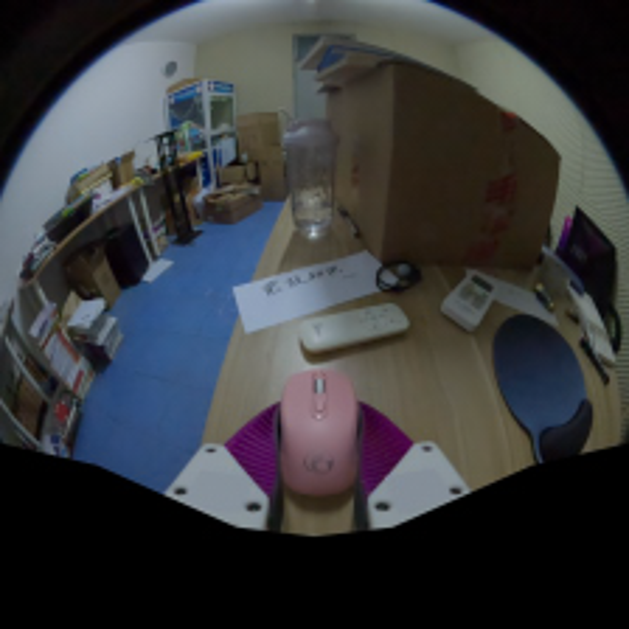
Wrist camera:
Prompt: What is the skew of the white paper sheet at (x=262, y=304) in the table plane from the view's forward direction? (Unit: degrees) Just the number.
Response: 66

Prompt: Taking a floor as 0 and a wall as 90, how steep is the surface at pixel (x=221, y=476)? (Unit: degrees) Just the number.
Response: 42

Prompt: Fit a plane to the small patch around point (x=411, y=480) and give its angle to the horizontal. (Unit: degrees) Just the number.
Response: 43

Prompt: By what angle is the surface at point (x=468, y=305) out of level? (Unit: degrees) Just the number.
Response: 1

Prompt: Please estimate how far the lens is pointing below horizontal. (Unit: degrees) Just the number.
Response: 44

